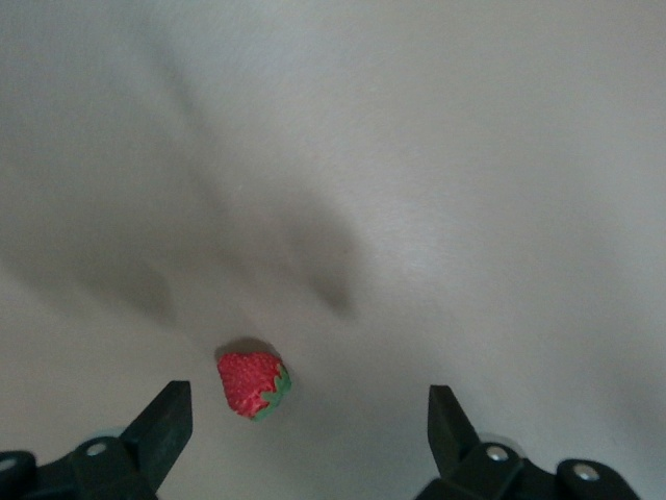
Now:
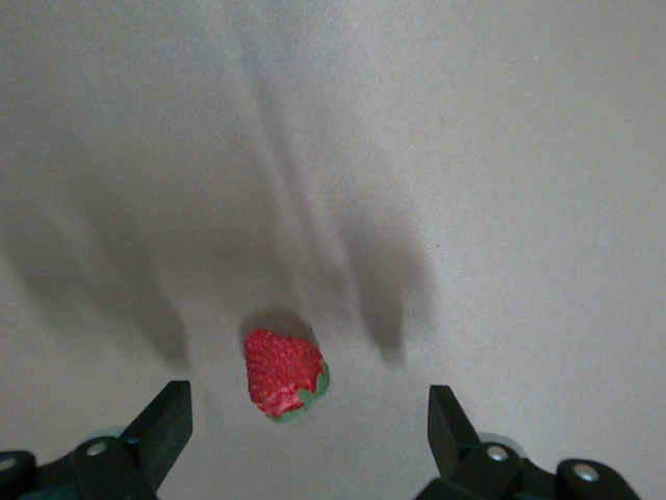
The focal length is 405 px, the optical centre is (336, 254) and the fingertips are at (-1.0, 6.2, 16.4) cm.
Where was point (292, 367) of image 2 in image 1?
[253, 377]
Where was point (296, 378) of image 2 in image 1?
[258, 384]
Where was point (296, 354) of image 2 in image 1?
[254, 366]
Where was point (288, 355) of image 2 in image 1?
[249, 369]
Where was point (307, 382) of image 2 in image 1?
[268, 385]
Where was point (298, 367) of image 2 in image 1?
[257, 376]
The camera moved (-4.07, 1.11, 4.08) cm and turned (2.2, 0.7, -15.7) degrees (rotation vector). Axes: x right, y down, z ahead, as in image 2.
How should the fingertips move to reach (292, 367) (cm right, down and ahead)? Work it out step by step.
Match in image 1: (253, 377)
Lens distortion: small
With the camera's turn undone = (253, 377) rotated by (-2.2, -0.7, 15.7) degrees = (214, 366)
Parallax in x = 214 - 292 = -78 px
Pixels from centre = 214 - 336 = -122 px
Depth = (focal length * move right - pixels from centre * move ahead) / parallax = (405 * (-4.07) - (-122) * 4.08) / (-78) = (-1648.35 - (-497.76)) / (-78) = -1150.59 / (-78) = 14.8 cm
Right of the camera = (x - centre x) * depth / focal length = (292 - 336) * 14.8 / 405 = -1.6 cm
Down from the camera = (y - centre y) * depth / focal length = (367 - 254) * 14.8 / 405 = 4.1 cm
From the fingertips = (right, down, depth) - fingertips = (-1.6, 4.1, 14.8) - (-1.0, 6.2, 16.4) = (-0.6, -2.1, -1.6) cm
Would the fingertips close on that exact spot? no
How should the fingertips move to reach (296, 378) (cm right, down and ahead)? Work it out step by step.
Match in image 1: (258, 384)
Lens distortion: small
With the camera's turn undone = (258, 384) rotated by (-2.2, -0.7, 15.7) degrees = (217, 374)
Parallax in x = 217 - 296 = -79 px
Pixels from centre = 217 - 336 = -119 px
Depth = (focal length * move right - pixels from centre * move ahead) / parallax = (405 * (-4.07) - (-119) * 4.08) / (-79) = (-1648.35 - (-485.52)) / (-79) = -1162.83 / (-79) = 14.7 cm
Right of the camera = (x - centre x) * depth / focal length = (296 - 336) * 14.7 / 405 = -1.5 cm
Down from the camera = (y - centre y) * depth / focal length = (378 - 254) * 14.7 / 405 = 4.5 cm
From the fingertips = (right, down, depth) - fingertips = (-1.5, 4.5, 14.7) - (-1.0, 6.2, 16.4) = (-0.5, -1.7, -1.7) cm
Would the fingertips close on that exact spot? no
